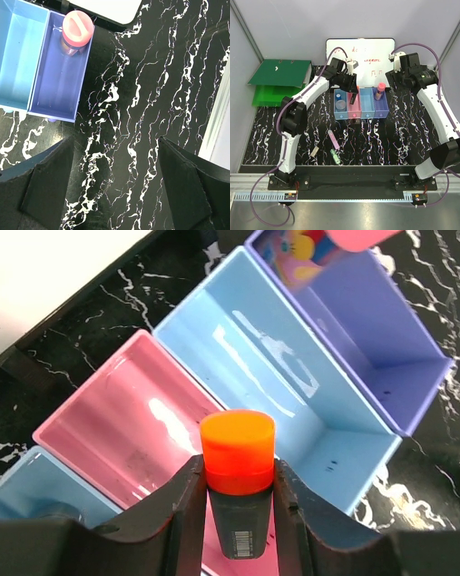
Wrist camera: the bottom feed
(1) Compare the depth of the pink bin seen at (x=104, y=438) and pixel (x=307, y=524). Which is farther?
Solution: pink bin seen at (x=104, y=438)
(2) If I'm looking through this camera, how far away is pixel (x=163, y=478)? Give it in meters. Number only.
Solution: 0.255
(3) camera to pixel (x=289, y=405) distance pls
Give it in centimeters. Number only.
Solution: 29.2
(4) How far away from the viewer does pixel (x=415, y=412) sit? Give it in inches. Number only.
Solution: 9.7
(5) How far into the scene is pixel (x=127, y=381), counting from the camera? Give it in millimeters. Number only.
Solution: 245
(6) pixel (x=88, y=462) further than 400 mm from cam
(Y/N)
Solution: N
